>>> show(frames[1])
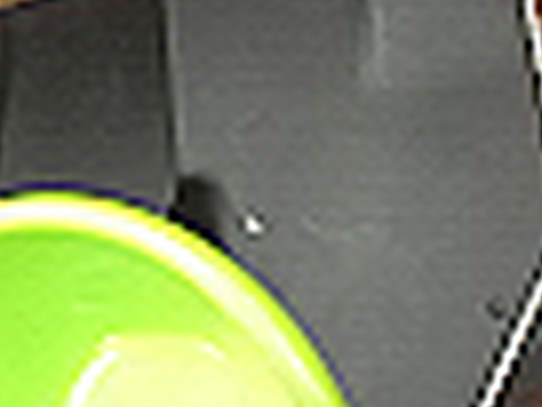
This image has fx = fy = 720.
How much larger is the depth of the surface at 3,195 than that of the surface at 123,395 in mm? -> roughly 385 mm
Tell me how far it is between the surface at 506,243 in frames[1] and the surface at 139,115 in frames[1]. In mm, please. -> roughly 272 mm
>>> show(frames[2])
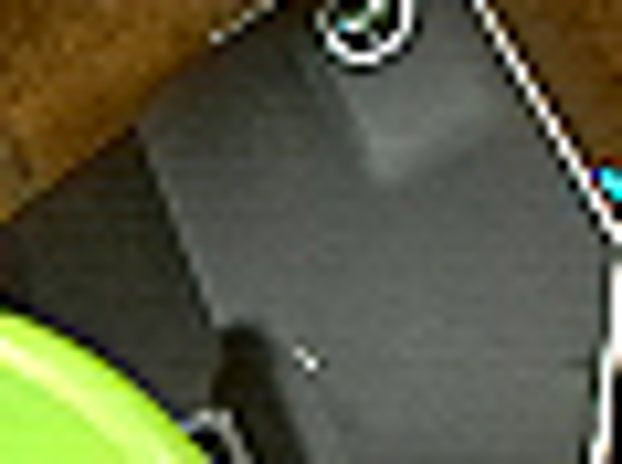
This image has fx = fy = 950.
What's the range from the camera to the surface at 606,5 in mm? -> roughly 800 mm
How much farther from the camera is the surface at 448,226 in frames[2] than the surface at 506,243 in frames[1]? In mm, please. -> 135 mm
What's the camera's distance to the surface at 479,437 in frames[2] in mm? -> roughly 507 mm
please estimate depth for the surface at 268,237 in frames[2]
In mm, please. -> roughly 578 mm
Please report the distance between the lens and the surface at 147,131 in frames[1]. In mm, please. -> roughly 522 mm
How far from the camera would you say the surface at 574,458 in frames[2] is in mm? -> roughly 486 mm
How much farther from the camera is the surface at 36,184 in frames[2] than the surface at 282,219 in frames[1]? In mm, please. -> 571 mm
